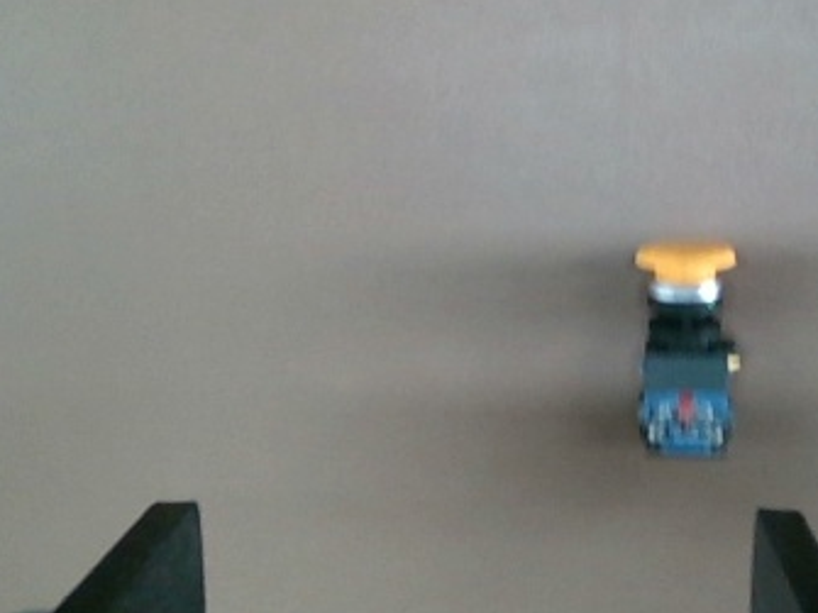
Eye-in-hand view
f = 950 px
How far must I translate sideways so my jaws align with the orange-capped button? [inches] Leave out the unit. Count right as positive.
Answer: +2.6
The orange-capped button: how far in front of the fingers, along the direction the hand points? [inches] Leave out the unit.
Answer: 7.7
